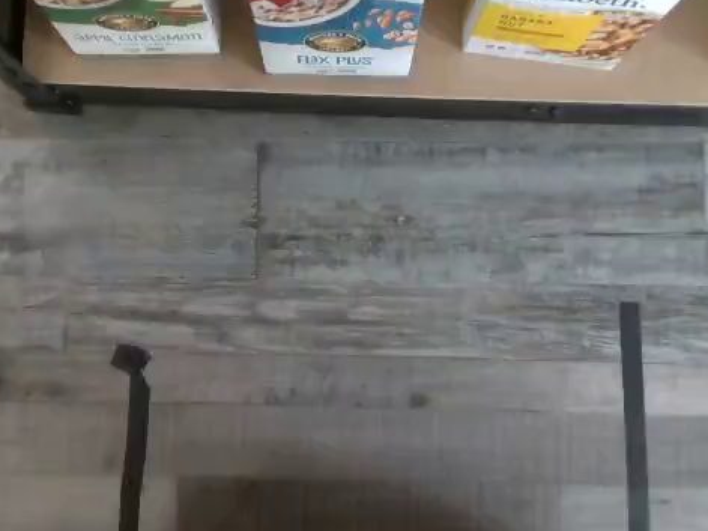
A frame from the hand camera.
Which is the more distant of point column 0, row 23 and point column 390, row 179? Point column 390, row 179.
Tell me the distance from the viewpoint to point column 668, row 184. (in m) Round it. 0.87 meters.
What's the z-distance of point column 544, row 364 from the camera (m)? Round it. 0.85 meters.
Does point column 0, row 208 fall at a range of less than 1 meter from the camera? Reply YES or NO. YES.
